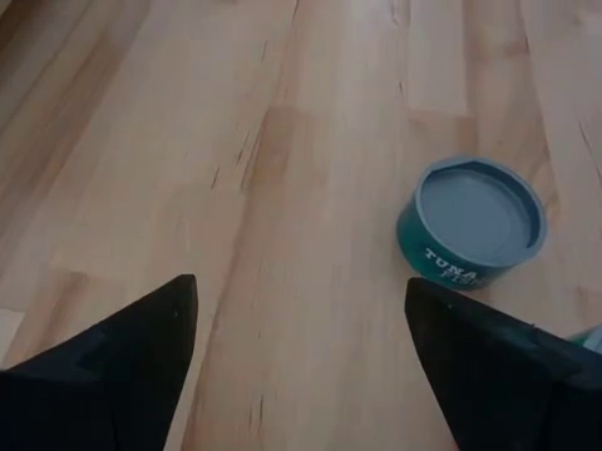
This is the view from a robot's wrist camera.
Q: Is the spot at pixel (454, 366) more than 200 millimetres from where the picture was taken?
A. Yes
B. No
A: B
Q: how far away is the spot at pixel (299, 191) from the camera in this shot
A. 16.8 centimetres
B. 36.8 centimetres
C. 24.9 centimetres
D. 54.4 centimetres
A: C
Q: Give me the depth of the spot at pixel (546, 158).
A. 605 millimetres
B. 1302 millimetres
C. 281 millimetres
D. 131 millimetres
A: C
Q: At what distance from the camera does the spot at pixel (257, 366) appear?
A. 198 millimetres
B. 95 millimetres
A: A
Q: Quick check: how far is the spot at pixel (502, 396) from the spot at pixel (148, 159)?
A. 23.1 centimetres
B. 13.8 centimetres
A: A
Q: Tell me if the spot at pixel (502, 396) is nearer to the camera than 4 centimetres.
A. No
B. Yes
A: A
